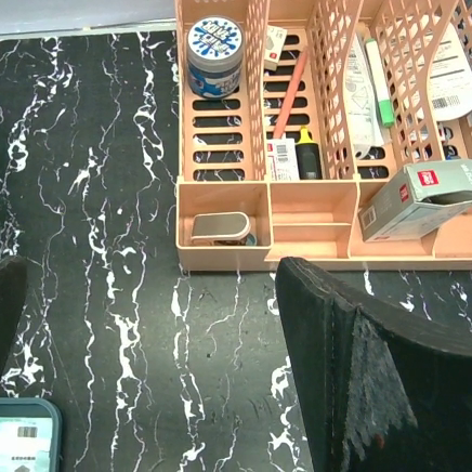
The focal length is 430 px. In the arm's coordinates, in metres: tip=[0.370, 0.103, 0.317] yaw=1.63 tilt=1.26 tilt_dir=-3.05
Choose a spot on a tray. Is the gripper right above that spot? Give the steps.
Tray: at (15, 440)
Going straight down, the gripper lands at: (190, 344)
Error right in the picture ≈ -0.167 m
Error up in the picture ≈ -0.086 m
Picture right, in the arm's axes = (cos(yaw), sin(yaw)) = (cos(1.63), sin(1.63)) = (-0.059, 0.998)
Picture up, in the arm's axes = (-sin(yaw), cos(yaw)) = (-0.998, -0.059)
Move = error right × picture right + error up × picture up = -0.167 × (-0.059, 0.998) + (-0.086) × (-0.998, -0.059) = (0.096, -0.162) m
New position = tip + move = (0.370, 0.103) + (0.096, -0.162) = (0.466, -0.059) m
Length of the move = √(0.096² + (-0.162)²) = 0.188 m
Lined up (within 0.02 m)? 0.188 ≥ 0.02, so no
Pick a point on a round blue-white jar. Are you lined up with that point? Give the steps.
Round blue-white jar: at (214, 55)
Going straight down, the gripper lands at: (190, 344)
Error right in the picture ≈ 0.037 m
Error up in the picture ≈ 0.289 m
Picture right, in the arm's axes = (cos(yaw), sin(yaw)) = (cos(1.63), sin(1.63)) = (-0.059, 0.998)
Picture up, in the arm's axes = (-sin(yaw), cos(yaw)) = (-0.998, -0.059)
Move = error right × picture right + error up × picture up = 0.037 × (-0.059, 0.998) + 0.289 × (-0.998, -0.059) = (-0.291, 0.020) m
New position = tip + move = (0.370, 0.103) + (-0.291, 0.020) = (0.079, 0.123) m
Length of the move = √((-0.291)² + 0.020²) = 0.292 m
Lined up (within 0.02 m)? 0.292 ≥ 0.02, so no
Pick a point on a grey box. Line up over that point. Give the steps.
Grey box: at (424, 200)
Going straight down, the gripper lands at: (190, 344)
Error right in the picture ≈ 0.190 m
Error up in the picture ≈ 0.091 m
Picture right, in the arm's axes = (cos(yaw), sin(yaw)) = (cos(1.63), sin(1.63)) = (-0.059, 0.998)
Picture up, in the arm's axes = (-sin(yaw), cos(yaw)) = (-0.998, -0.059)
Move = error right × picture right + error up × picture up = 0.190 × (-0.059, 0.998) + 0.091 × (-0.998, -0.059) = (-0.102, 0.184) m
New position = tip + move = (0.370, 0.103) + (-0.102, 0.184) = (0.268, 0.287) m
Length of the move = √((-0.102)² + 0.184²) = 0.210 m
Lined up to begin with (within 0.02 m)? 0.210 ≥ 0.02, so no
